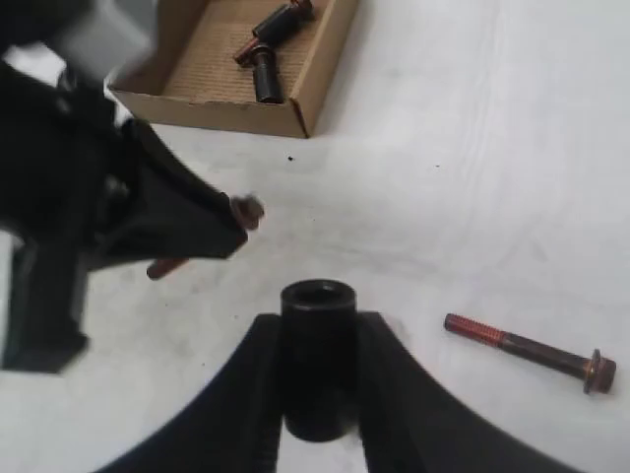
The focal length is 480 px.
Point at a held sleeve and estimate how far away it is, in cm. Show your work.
Location: (317, 366)
Opposite edges: (317, 279), (317, 441)
Size in the image = 441 - 279 = 162 px
Physical size ~ 3.7 cm
Depth = focal length * physical size / size in the image = 480 * 3.7 / 162 = 11.0 cm
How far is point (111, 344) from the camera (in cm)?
30.6
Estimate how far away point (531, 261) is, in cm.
26.3
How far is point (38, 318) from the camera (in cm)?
13.7
